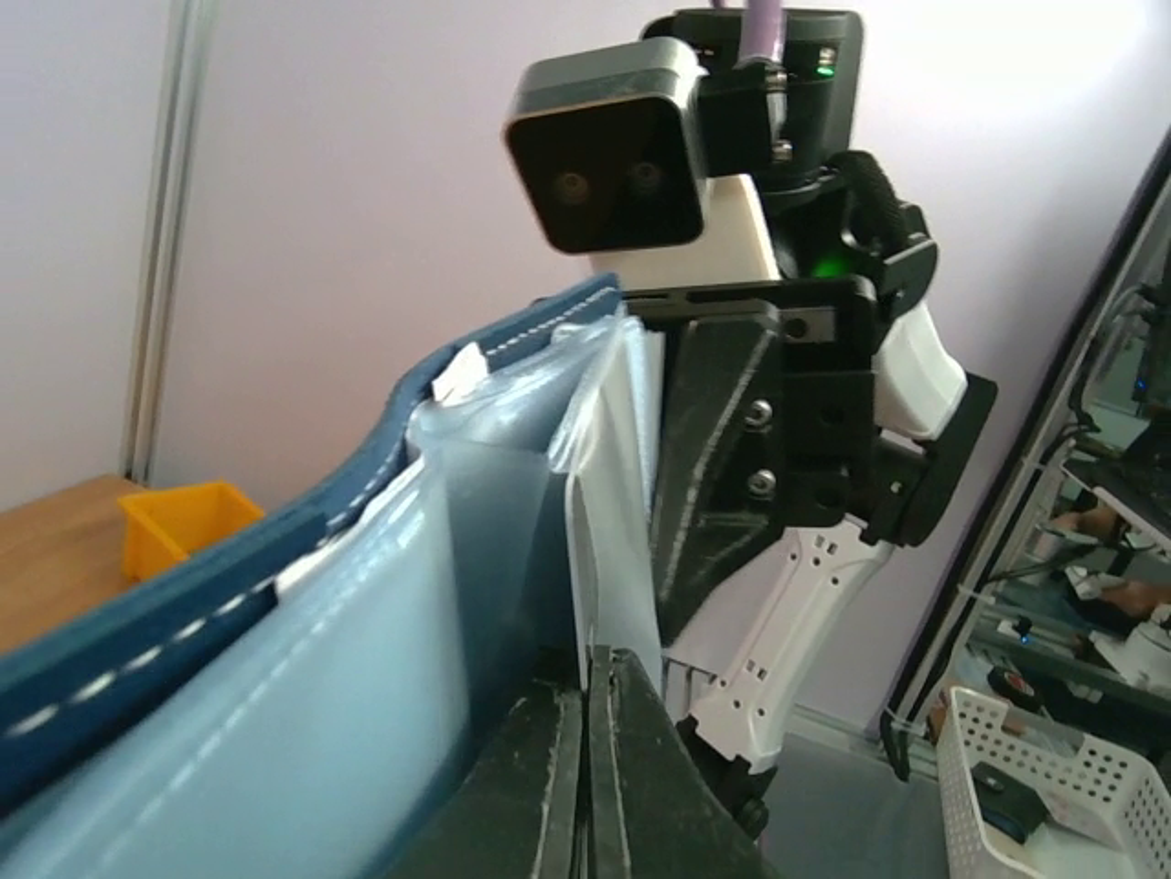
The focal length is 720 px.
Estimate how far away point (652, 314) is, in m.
0.19
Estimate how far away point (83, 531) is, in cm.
78.1
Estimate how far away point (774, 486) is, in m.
0.19
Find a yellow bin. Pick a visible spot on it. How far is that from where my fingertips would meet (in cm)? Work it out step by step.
Where the fingertips would meet: at (584, 688), depth ≈ 9.5 cm
Yellow bin: at (172, 522), depth ≈ 77.2 cm
Ahead = object depth - fingertip depth = 77.2 - 9.5 = 67.7 cm
Right of the fingertips ≈ -44.2 cm
Down from the fingertips ≈ 6.2 cm
Distance = √(ahead² + right² + down²) = √(67.7² + (-44.2)² + 6.2²) = 81.1 cm
